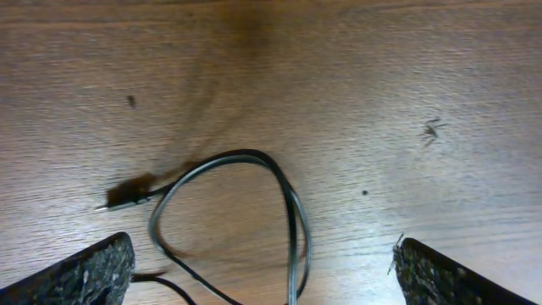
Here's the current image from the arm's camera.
**Who is nearer to the camera, the surface at column 355, row 224 or the surface at column 212, row 130?**
surface at column 212, row 130

**Who is nearer to the camera, the surface at column 185, row 185 or the surface at column 510, row 212?**
surface at column 185, row 185

**Who is nearer to the camera, the surface at column 287, row 241 or the surface at column 122, row 29?**
surface at column 122, row 29

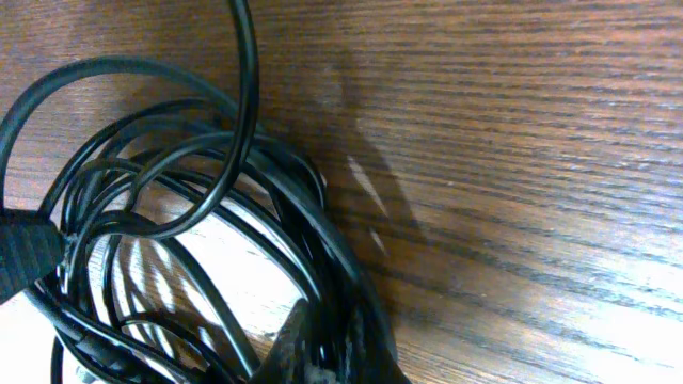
**Who is nearer to the camera, the surface at column 176, row 59 or the surface at column 419, row 54?**
surface at column 419, row 54

**Who is nearer to the camera, the surface at column 603, row 211 or the surface at column 188, row 76?**
surface at column 603, row 211

**Who is nearer to the camera, the surface at column 529, row 348 or the surface at column 85, row 173?**
surface at column 529, row 348

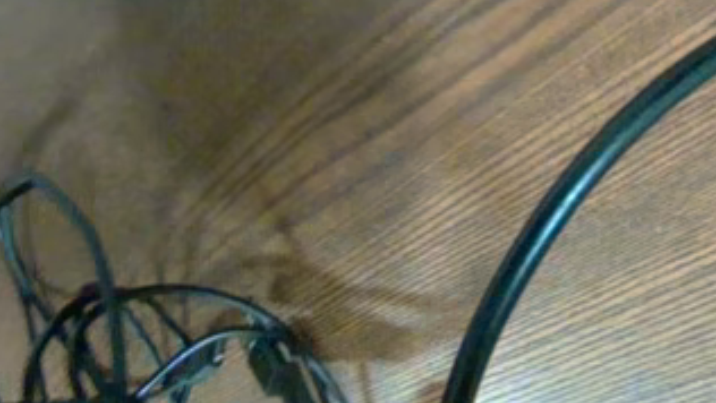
**Who is nearer to the camera, the surface at column 94, row 352 or the surface at column 284, row 7?**
surface at column 284, row 7

**Who is nearer to the camera, the surface at column 250, row 96 or the surface at column 637, row 345?**
surface at column 637, row 345

**Who is nearer to the camera, the surface at column 277, row 134 or the surface at column 569, row 306?**
surface at column 569, row 306

